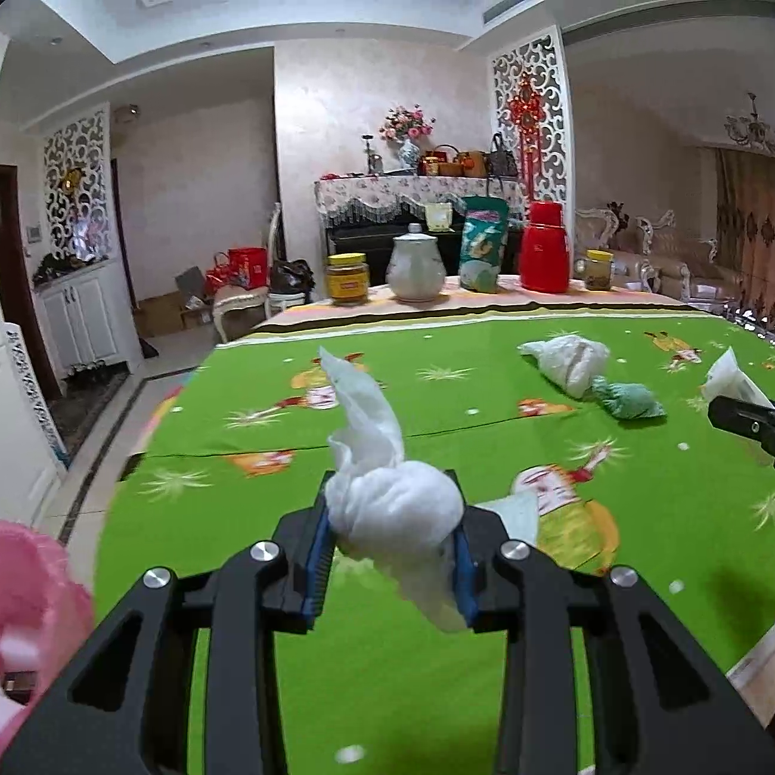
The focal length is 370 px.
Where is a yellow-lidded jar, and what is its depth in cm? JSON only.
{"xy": [346, 277], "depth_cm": 76.6}
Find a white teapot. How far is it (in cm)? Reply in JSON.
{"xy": [415, 264], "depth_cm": 72.7}
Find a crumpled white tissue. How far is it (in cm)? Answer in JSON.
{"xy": [393, 506], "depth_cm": 8.7}
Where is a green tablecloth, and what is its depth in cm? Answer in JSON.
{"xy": [660, 525], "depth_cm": 21.5}
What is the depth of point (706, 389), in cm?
38.0
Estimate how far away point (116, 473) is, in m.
1.445
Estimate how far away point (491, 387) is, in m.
0.428
